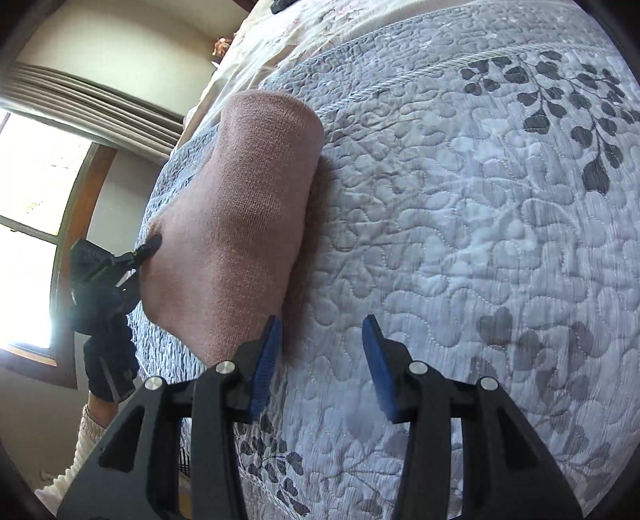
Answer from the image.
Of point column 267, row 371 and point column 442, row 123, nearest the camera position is point column 267, row 371.
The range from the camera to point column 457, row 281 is 0.136 m.
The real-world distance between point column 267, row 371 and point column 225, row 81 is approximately 0.894 m.
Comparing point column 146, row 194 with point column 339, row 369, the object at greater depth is point column 146, row 194.
